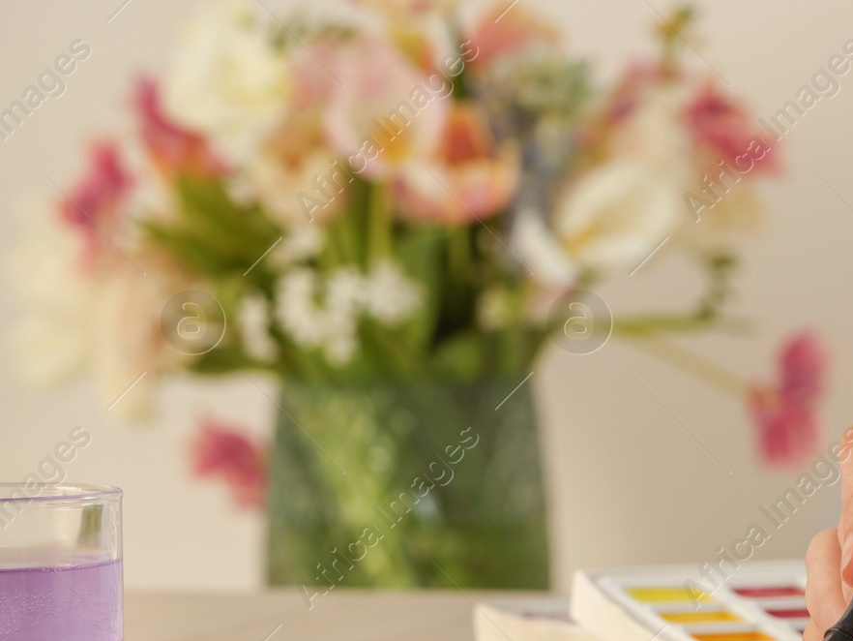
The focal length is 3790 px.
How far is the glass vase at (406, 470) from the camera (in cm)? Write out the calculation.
Edges: (267, 483), (545, 483)
Physical size ≈ 14.6 cm
Apparent size = 545 − 267 = 278 px
Depth = focal length × physical size / apparent size = 3790 × 14.6 / 278 = 199.0 cm
